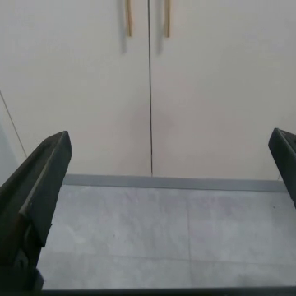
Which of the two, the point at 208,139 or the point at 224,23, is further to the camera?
the point at 208,139

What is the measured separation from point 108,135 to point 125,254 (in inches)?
14.92

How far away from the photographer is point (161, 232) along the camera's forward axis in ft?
2.93

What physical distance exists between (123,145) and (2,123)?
36.8 cm

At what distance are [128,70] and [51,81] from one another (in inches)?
8.27

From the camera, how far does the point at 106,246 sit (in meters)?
0.85

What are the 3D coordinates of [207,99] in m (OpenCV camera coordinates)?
(0.164, -0.132, 0.729)

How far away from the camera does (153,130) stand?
80.8 cm

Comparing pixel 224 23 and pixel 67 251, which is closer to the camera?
pixel 224 23

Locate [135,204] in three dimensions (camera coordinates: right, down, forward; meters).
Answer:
(-0.044, 0.209, 0.985)

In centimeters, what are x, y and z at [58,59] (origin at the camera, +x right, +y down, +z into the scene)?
(-22.4, -22.3, 67.4)

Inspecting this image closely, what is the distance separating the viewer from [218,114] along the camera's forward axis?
758 mm

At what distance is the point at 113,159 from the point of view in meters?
0.89

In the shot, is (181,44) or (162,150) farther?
(162,150)

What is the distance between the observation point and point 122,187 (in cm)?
103.6

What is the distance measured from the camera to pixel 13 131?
2.688 feet

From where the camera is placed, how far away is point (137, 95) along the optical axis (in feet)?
2.41

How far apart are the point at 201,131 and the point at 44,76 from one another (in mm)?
469

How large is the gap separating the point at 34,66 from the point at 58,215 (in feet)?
1.70

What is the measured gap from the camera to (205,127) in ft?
2.59

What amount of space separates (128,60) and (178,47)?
128 mm

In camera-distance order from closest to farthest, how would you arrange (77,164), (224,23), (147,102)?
(224,23) → (147,102) → (77,164)

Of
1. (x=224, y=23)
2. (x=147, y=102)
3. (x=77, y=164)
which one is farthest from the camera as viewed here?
(x=77, y=164)
